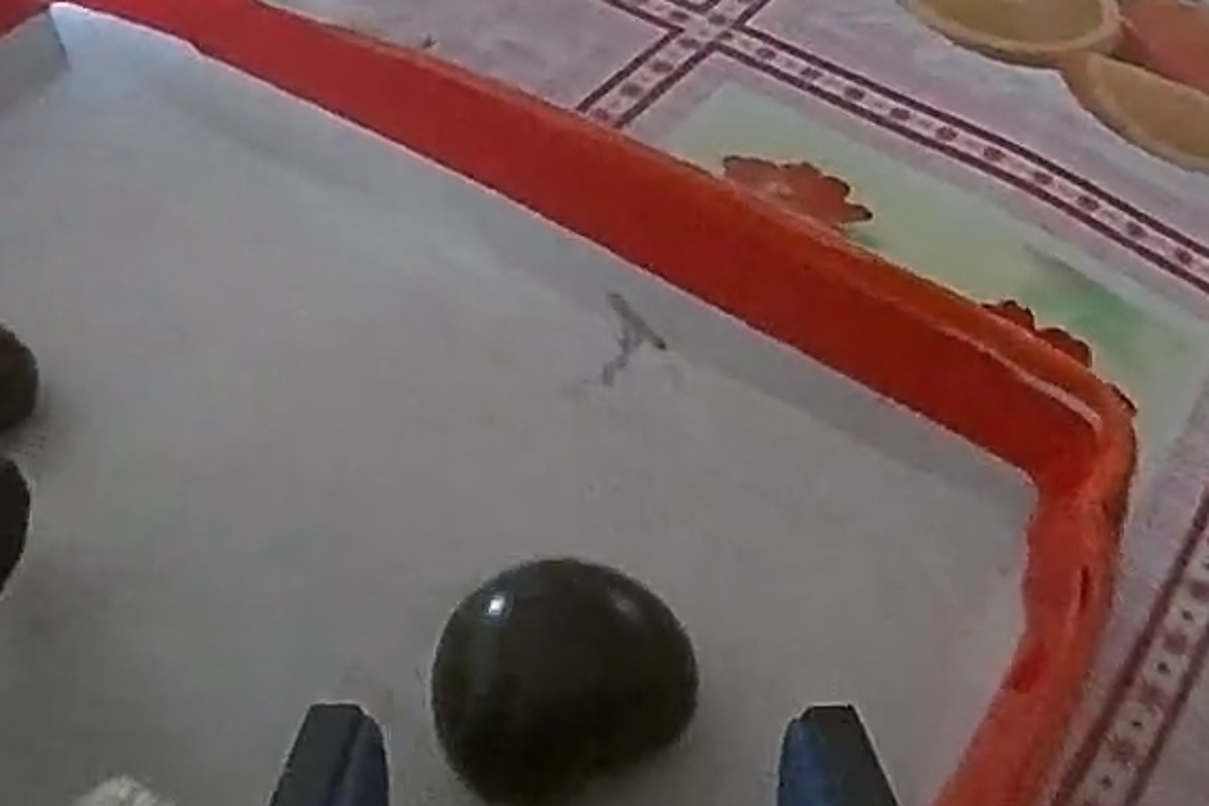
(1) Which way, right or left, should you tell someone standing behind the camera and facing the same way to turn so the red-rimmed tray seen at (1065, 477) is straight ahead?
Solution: right
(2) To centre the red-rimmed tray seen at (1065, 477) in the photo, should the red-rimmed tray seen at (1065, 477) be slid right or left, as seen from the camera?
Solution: left
